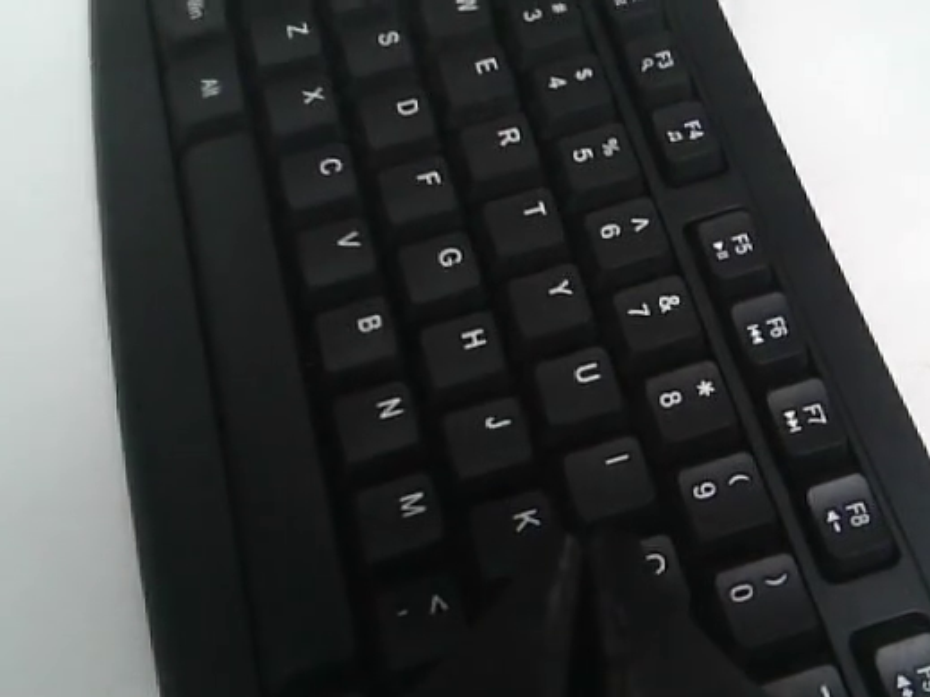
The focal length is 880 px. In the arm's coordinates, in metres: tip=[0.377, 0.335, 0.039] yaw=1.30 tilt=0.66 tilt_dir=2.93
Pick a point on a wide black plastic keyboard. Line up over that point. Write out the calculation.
Wide black plastic keyboard: at (439, 269)
Where the gripper would land: (585, 650)
Error right in the image ≈ -0.031 m
Error up in the image ≈ 0.072 m
Image right, in the arm's axes = (cos(yaw), sin(yaw)) = (cos(1.30), sin(1.30)) = (0.267, 0.964)
Image up, in the arm's axes = (-sin(yaw), cos(yaw)) = (-0.964, 0.267)
Move = error right · image right + error up · image up = -0.031 · (0.267, 0.964) + 0.072 · (-0.964, 0.267) = (-0.078, -0.011) m
Goal = tip + move = (0.377, 0.335) + (-0.078, -0.011) = (0.299, 0.324) m
Length of the move = √((-0.078)² + (-0.011)²) = 0.079 m
Lined up before the move (within 0.02 m)? 0.079 ≥ 0.02, so no
